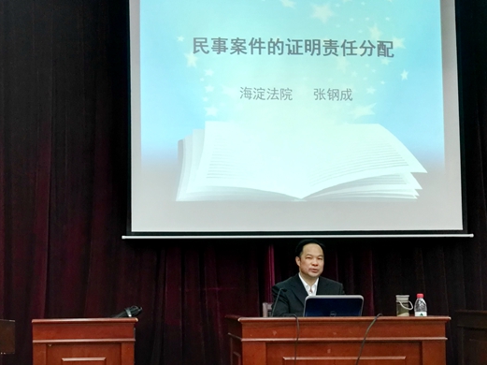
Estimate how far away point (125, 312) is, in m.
2.823
